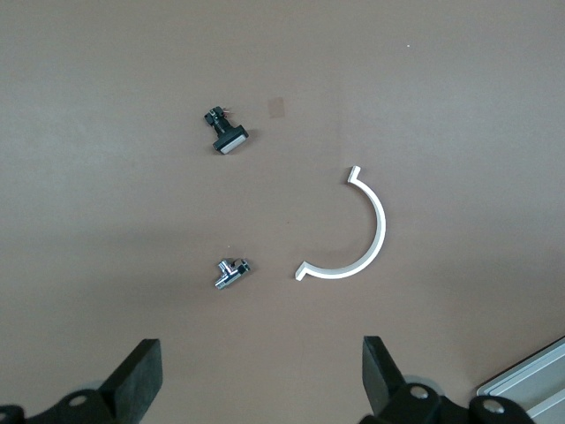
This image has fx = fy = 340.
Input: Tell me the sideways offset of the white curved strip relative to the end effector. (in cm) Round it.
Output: right: 4 centimeters
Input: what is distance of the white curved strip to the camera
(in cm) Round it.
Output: 53 centimeters
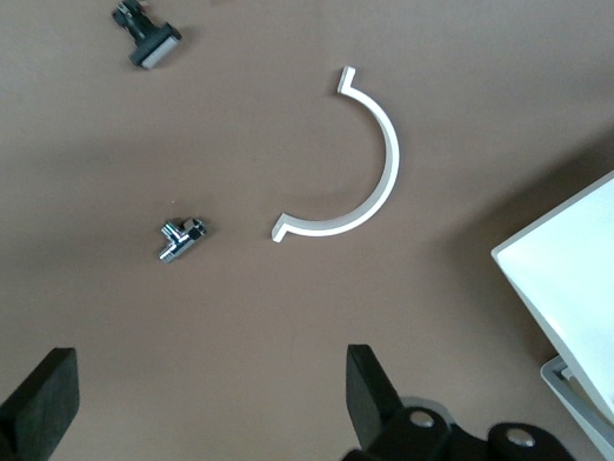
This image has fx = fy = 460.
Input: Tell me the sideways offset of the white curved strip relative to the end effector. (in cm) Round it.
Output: right: 6 centimeters
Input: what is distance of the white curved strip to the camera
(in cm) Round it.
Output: 48 centimeters
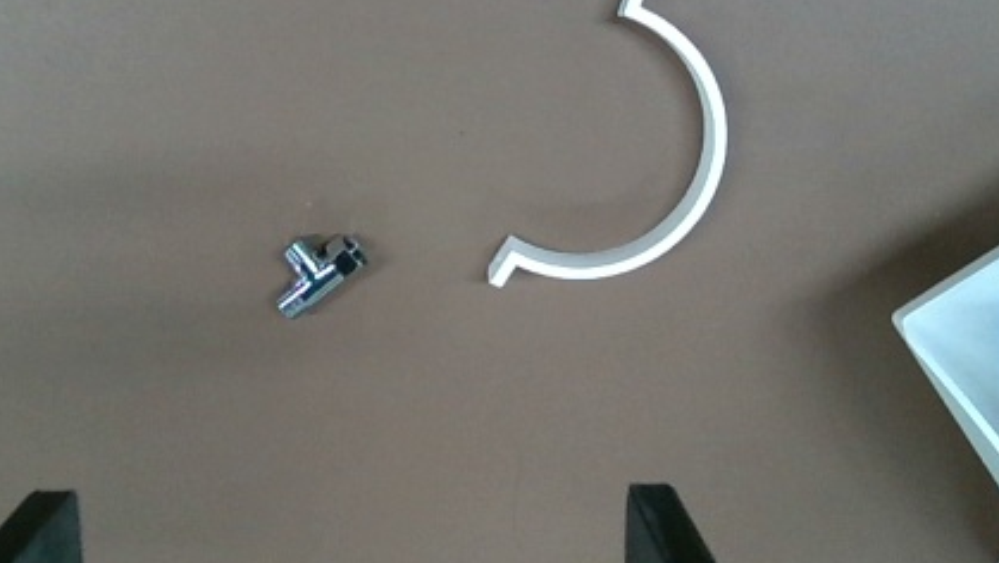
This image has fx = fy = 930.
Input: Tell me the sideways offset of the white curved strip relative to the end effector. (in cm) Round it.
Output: right: 7 centimeters
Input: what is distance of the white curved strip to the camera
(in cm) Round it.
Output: 53 centimeters
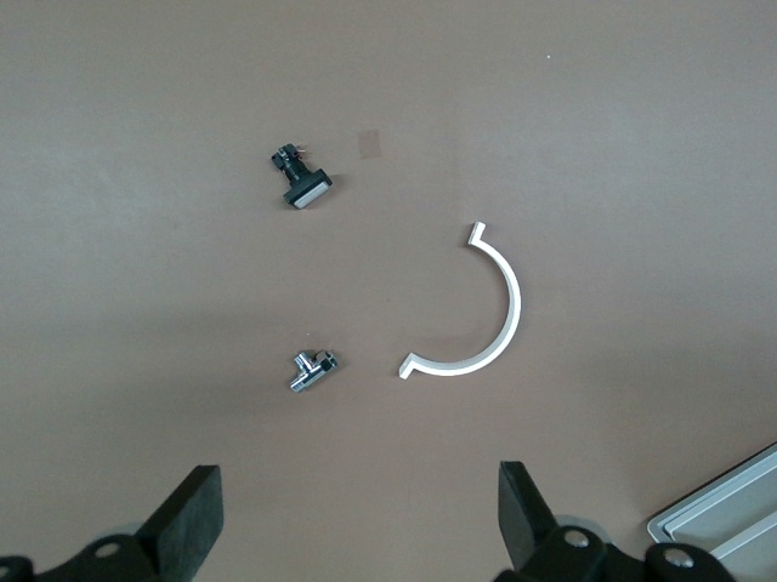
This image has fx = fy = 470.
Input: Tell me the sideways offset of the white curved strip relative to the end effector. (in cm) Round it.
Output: right: 3 centimeters
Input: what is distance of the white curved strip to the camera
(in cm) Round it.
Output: 53 centimeters
